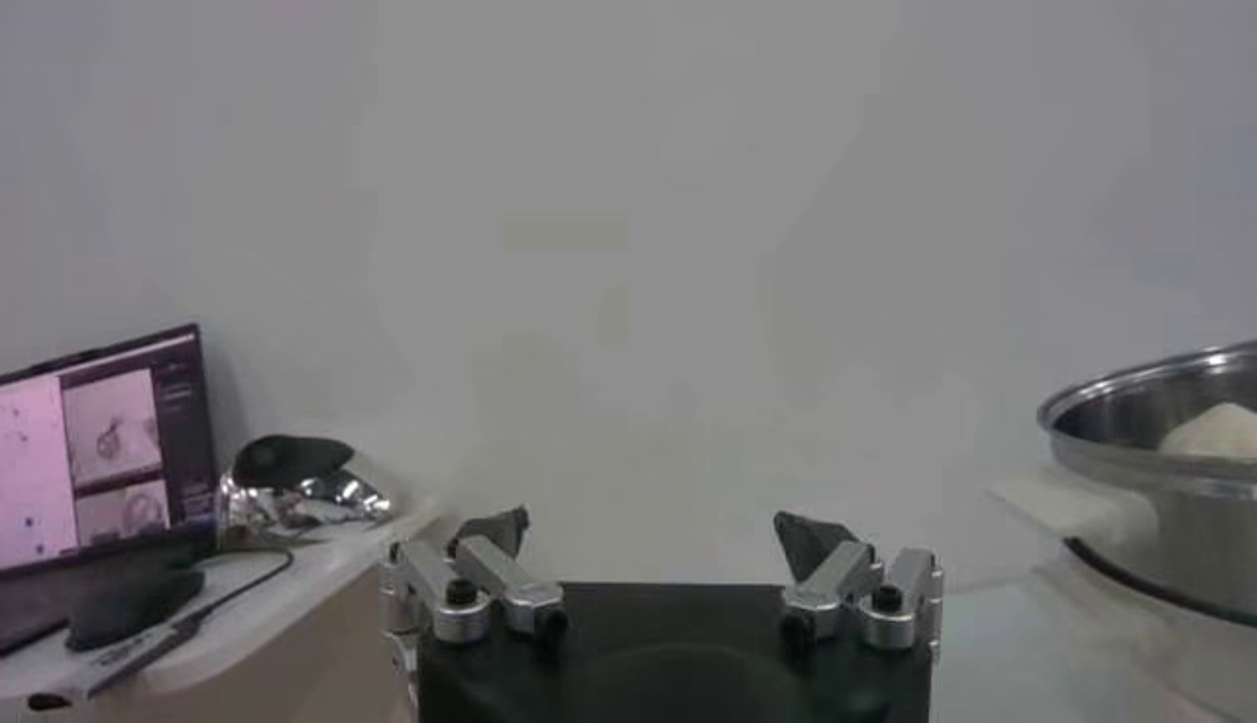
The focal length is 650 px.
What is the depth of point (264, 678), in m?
0.838
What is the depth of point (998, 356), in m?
0.656
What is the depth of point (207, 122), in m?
0.808
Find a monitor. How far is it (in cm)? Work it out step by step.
Pixel: (107, 441)
Endpoints: (81, 354), (117, 547)
Span in pixels = √((117 - 81)² + (547 - 354)²) = 196 px
True span ≈ 25.6 cm
Depth = focal length × true span / span in pixels = 650 × 25.6 / 196 = 84.9 cm
